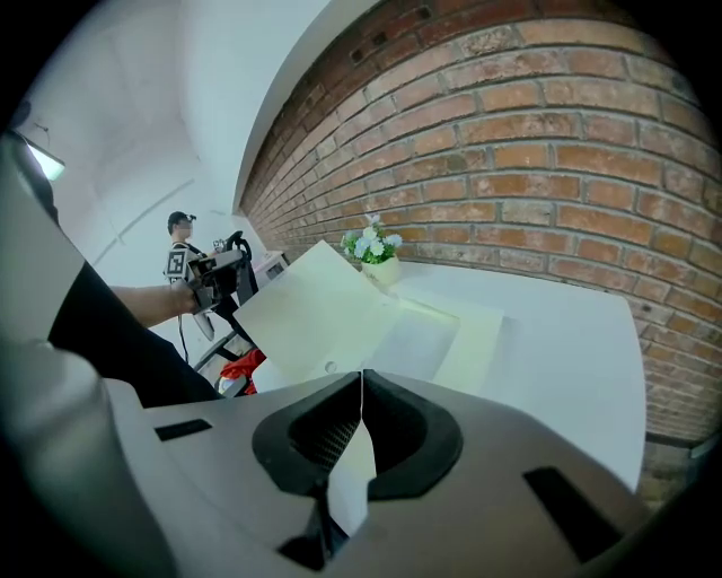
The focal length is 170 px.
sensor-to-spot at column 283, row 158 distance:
684 millimetres
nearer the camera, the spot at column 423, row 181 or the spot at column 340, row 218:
The spot at column 423, row 181
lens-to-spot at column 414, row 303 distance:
427 millimetres
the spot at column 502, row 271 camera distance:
382 millimetres
